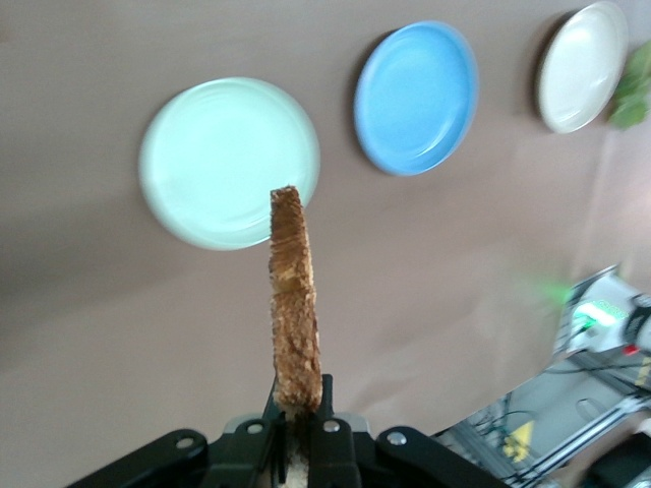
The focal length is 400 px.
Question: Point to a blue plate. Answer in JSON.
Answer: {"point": [417, 97]}

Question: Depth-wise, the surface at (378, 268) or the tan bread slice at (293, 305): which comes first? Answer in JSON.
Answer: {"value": "tan bread slice at (293, 305)"}

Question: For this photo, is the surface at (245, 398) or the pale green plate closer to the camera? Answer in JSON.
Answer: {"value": "pale green plate"}

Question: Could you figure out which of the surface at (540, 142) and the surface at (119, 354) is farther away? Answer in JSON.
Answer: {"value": "surface at (540, 142)"}

